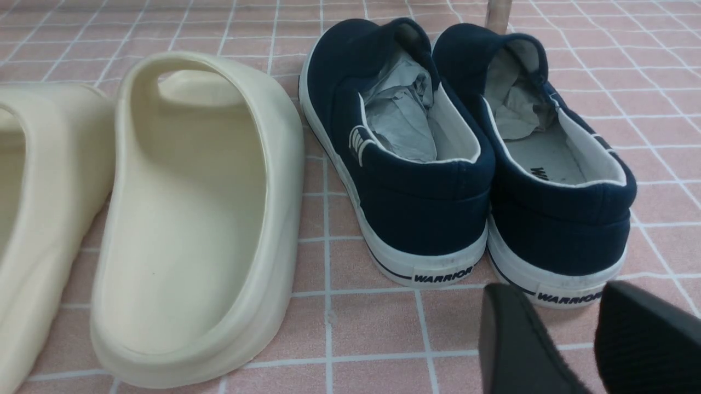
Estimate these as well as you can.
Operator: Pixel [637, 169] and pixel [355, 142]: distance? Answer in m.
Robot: 0.22 m
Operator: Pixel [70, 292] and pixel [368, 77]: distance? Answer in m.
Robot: 0.21 m
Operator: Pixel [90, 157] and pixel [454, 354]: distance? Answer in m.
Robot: 0.24 m
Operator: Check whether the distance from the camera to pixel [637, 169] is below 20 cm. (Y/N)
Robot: N
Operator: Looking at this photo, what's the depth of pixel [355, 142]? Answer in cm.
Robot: 25 cm
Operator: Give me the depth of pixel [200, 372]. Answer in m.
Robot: 0.23 m
